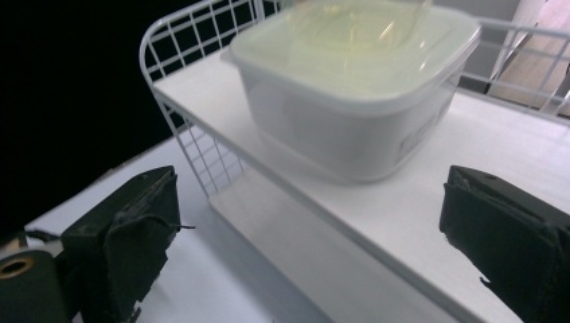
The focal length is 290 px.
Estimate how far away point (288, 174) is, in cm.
18.5
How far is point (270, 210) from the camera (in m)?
0.394
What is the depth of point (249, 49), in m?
0.176
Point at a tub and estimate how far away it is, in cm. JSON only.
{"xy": [350, 86], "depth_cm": 13.5}
